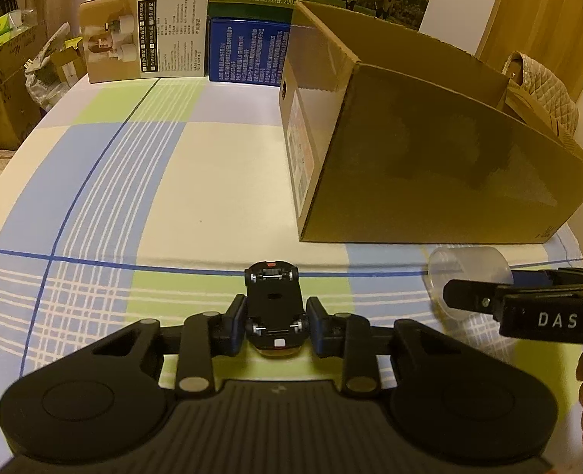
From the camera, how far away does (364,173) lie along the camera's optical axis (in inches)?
5.94

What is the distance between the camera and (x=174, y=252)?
0.587ft

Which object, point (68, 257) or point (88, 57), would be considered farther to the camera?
point (88, 57)

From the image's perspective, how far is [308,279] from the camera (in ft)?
0.610

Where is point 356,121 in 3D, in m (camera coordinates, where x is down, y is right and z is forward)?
(-0.053, 0.031, 0.123)

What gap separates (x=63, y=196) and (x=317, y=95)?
0.708 ft

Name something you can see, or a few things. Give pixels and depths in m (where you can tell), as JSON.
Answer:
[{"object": "blue carton", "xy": [248, 50], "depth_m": 0.302}, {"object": "checked tablecloth", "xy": [151, 189], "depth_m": 0.207}, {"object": "tissue carton", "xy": [144, 35], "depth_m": 0.265}, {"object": "quilted bag", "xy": [543, 85]}, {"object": "small black toy car", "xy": [273, 296], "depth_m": 0.155}, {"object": "cup", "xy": [467, 273]}]

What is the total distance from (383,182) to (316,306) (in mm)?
80

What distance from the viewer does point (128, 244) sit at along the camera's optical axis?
175 mm

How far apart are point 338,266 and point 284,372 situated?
0.269ft

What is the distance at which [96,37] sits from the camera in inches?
9.53

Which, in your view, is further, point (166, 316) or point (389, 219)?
point (389, 219)

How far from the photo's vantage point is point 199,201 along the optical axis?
0.684 ft

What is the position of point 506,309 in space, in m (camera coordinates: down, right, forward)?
(0.037, 0.110, 0.113)

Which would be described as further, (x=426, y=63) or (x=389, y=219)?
(x=426, y=63)

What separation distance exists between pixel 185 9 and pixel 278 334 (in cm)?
36.7

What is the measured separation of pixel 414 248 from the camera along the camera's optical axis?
21.8 cm

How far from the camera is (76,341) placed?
12.8 centimetres
